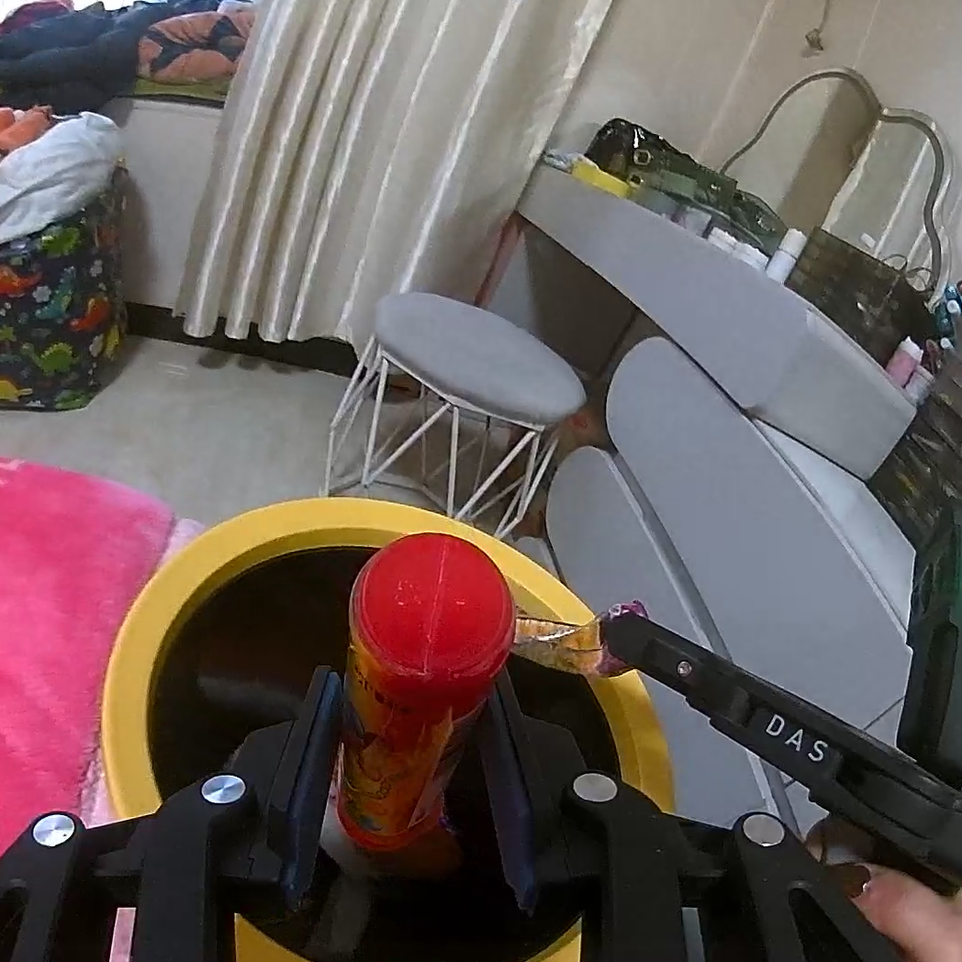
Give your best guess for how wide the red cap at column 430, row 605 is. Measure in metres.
0.027 m.
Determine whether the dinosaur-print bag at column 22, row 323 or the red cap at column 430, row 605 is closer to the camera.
The red cap.
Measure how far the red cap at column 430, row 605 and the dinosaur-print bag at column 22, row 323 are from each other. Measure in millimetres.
1137 mm.
